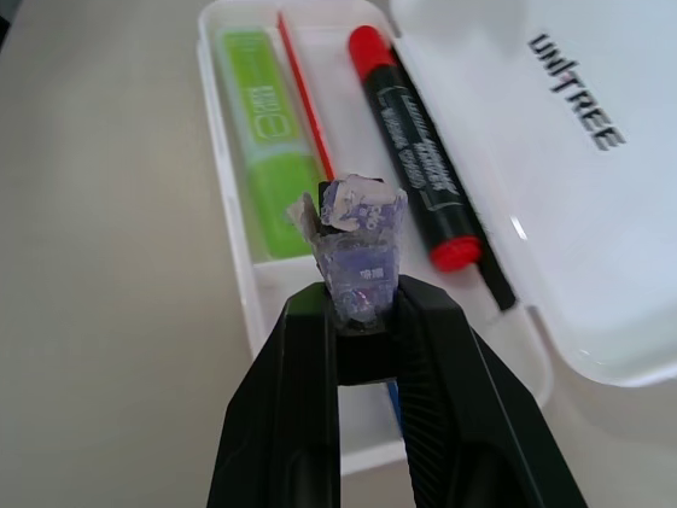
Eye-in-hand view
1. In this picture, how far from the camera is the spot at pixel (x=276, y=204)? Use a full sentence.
The spot at pixel (x=276, y=204) has a depth from the camera of 16.7 cm.
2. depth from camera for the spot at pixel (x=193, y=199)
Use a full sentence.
Looking through the camera, the spot at pixel (x=193, y=199) is about 18.1 cm away.
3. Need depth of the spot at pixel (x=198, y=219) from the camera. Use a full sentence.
From where the picture was taken, the spot at pixel (x=198, y=219) is about 17.8 cm away.
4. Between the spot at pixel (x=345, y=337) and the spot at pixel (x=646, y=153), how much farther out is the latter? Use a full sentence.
Depth-wise, the spot at pixel (x=646, y=153) exceeds the spot at pixel (x=345, y=337) by 6.0 cm.
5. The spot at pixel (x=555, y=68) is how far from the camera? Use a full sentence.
The spot at pixel (x=555, y=68) appears at a camera distance of 16.8 cm.
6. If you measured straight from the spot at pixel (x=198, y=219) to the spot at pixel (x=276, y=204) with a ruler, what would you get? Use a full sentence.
distance from the spot at pixel (x=198, y=219) to the spot at pixel (x=276, y=204) is roughly 3.3 cm
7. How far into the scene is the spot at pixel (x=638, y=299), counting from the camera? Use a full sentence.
From where the picture was taken, the spot at pixel (x=638, y=299) is about 15.0 cm away.
